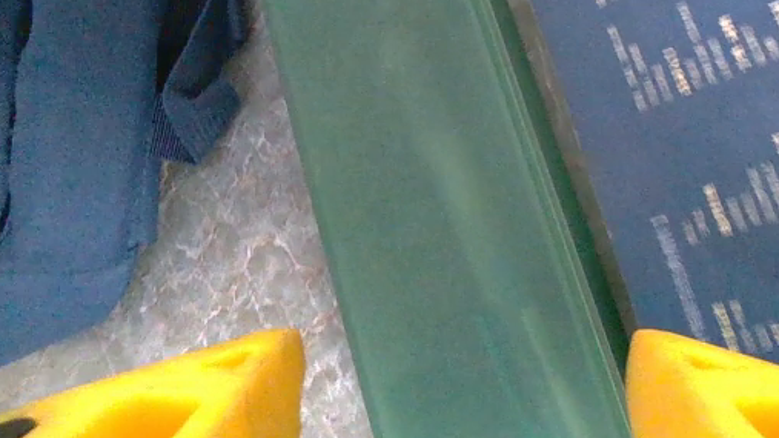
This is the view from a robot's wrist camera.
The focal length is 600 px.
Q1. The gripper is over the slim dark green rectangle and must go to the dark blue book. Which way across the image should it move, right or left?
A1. Right

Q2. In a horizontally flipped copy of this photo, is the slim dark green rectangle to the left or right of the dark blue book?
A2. Right

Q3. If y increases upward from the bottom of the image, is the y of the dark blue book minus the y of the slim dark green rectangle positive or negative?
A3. Positive

